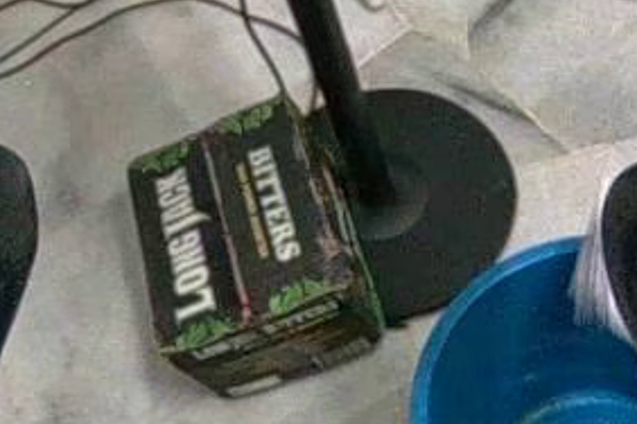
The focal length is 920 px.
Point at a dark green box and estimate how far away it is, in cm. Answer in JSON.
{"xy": [263, 301], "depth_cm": 82.4}
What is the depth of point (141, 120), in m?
1.158
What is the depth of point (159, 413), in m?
0.944
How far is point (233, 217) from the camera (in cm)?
87.5
